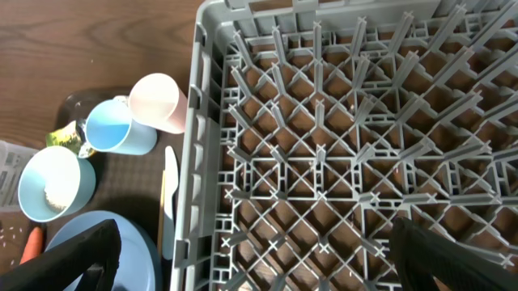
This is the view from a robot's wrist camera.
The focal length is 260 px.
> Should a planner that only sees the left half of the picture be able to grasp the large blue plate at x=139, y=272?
Yes.
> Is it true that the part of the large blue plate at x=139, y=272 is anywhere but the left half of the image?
No.
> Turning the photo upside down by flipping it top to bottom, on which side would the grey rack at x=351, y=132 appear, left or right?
Right.
